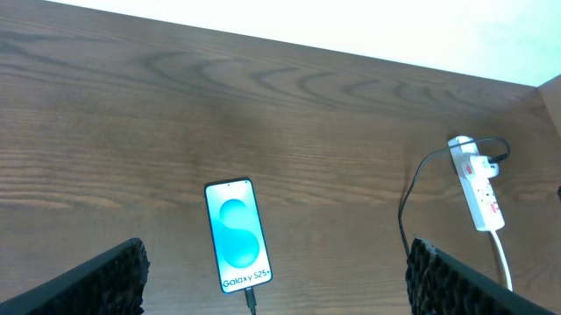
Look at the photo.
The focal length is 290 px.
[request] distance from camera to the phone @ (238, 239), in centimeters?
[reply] Approximately 42 cm
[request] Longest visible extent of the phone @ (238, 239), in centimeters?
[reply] Approximately 16 cm
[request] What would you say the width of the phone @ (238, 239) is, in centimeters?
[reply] Approximately 7 cm
